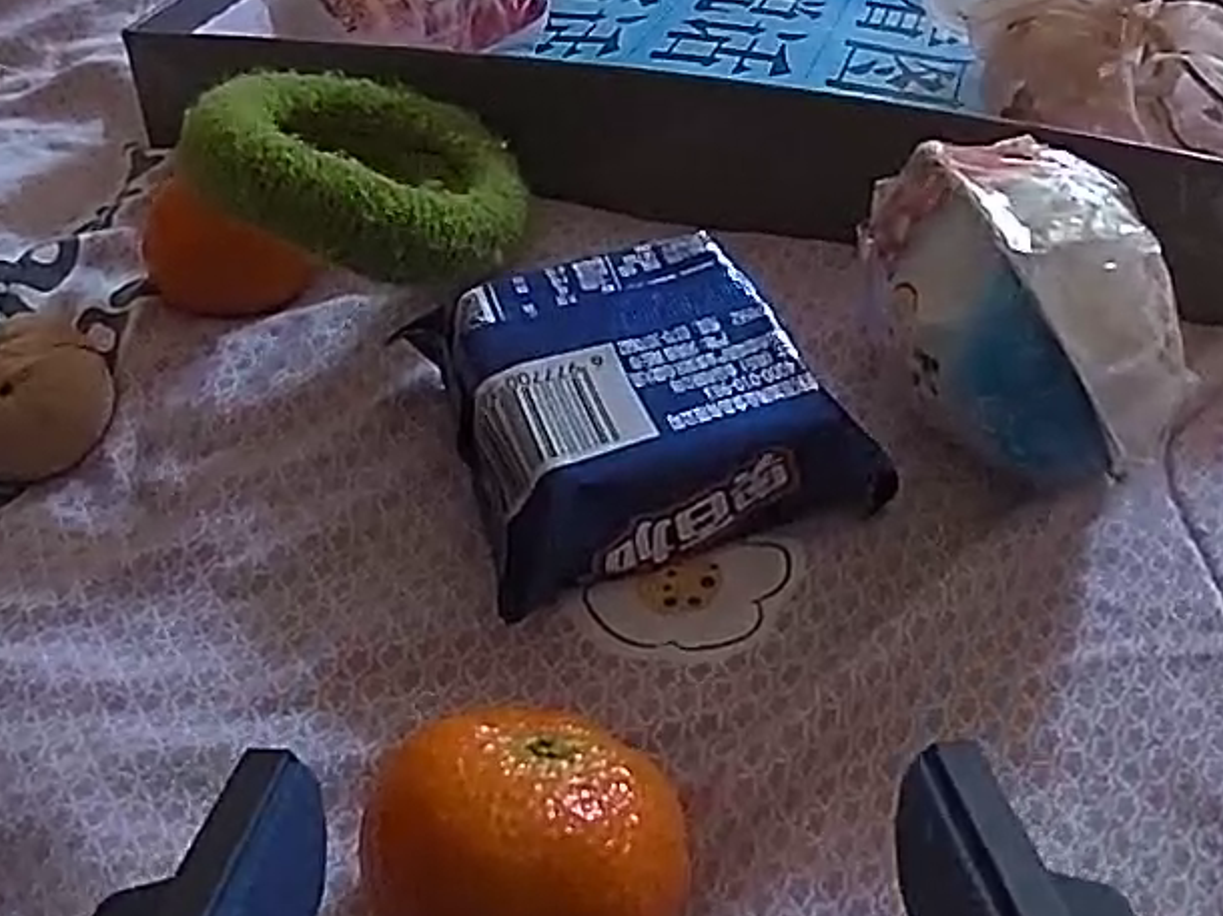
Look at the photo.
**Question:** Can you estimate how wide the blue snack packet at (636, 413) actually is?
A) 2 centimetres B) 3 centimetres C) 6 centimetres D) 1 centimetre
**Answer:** C

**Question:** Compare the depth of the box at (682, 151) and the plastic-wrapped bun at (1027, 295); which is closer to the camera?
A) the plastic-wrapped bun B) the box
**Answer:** A

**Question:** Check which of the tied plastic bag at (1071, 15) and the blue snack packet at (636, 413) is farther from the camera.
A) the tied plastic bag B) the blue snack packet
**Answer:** A

